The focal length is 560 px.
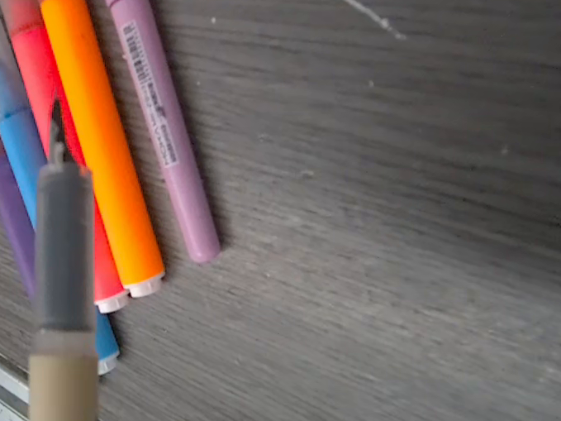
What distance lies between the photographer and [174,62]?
175 millimetres

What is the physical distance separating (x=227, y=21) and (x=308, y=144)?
4.0cm

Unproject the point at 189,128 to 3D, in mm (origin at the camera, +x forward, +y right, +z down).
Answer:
(178, -29, -24)

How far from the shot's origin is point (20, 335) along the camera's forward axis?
22.8cm

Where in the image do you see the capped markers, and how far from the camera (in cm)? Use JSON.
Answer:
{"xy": [81, 88], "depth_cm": 17.3}

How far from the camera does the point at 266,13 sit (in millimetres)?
164

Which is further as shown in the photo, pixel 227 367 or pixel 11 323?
pixel 11 323

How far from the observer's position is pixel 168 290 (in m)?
0.194

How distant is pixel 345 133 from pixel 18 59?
0.109m

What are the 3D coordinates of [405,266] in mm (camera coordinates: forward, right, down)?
(168, 29, 14)

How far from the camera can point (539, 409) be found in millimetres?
165

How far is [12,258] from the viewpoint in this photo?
219 mm

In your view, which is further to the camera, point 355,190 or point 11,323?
point 11,323

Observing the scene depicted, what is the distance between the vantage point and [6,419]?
0.242 m

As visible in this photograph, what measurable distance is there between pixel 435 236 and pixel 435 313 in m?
0.019

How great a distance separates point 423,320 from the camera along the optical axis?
0.555 feet

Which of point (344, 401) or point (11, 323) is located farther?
point (11, 323)

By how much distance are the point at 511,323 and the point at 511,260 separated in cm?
1.5
